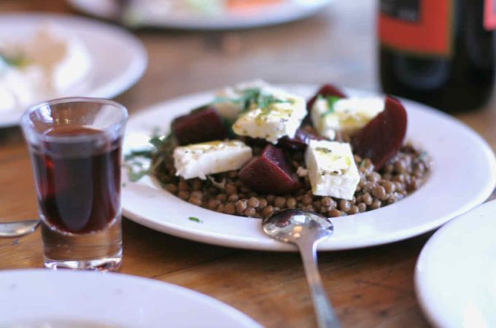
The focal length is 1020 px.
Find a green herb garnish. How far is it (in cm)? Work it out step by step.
Location: (252, 99)
Opposite edges: (214, 99), (291, 101)
Size in the image = sqrt((291 - 214)^2 + (101 - 99)^2) = 77 px
Real size ≈ 4.9 cm
Depth = focal length * real size / size in the image = 1020 * 4.9 / 77 = 64.9 cm
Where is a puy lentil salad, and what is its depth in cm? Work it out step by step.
Location: (294, 153)
Opposite edges: (152, 168), (427, 173)
Size in the image = sqrt((427 - 152)^2 + (173 - 168)^2) = 275 px
Real size ≈ 16.2 cm
Depth = focal length * real size / size in the image = 1020 * 16.2 / 275 = 60.1 cm
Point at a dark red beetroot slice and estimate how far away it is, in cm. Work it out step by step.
Location: (382, 134)
Opposite edges: (368, 157), (400, 103)
Size in the image = sqrt((400 - 368)^2 + (157 - 103)^2) = 63 px
Real size ≈ 3.9 cm
Depth = focal length * real size / size in the image = 1020 * 3.9 / 63 = 63.1 cm
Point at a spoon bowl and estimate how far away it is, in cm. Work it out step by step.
Location: (297, 225)
Opposite edges: (262, 224), (333, 227)
Size in the image = sqrt((333 - 262)^2 + (227 - 224)^2) = 71 px
Real size ≈ 3.8 cm
Depth = focal length * real size / size in the image = 1020 * 3.8 / 71 = 54.6 cm
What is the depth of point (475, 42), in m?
0.75
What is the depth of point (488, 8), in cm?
73.0
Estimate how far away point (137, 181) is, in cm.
61.0
